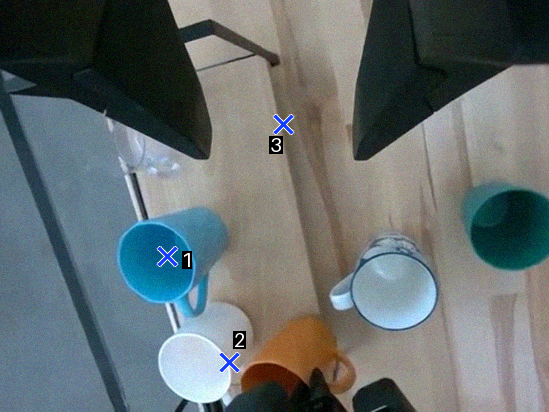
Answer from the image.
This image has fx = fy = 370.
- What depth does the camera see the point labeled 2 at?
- 0.397 m.
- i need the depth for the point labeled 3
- 0.459 m.
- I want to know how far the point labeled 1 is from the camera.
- 0.436 m.
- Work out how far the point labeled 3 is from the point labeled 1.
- 0.207 m.
